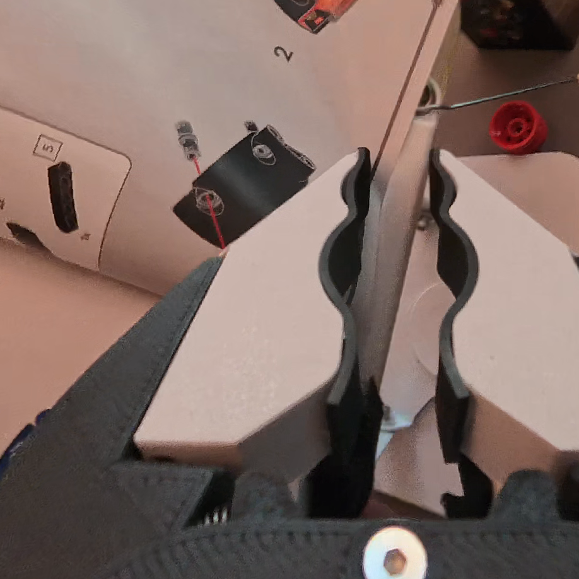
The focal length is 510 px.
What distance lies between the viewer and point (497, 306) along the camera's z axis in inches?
3.13

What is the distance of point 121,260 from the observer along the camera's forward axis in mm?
143

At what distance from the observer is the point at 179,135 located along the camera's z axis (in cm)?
13.1

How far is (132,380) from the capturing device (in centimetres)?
8.1

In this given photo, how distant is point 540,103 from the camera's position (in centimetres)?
28.0

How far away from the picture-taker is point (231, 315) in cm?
8.8

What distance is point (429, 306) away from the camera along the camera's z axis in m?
0.324

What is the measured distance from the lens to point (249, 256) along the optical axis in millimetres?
98
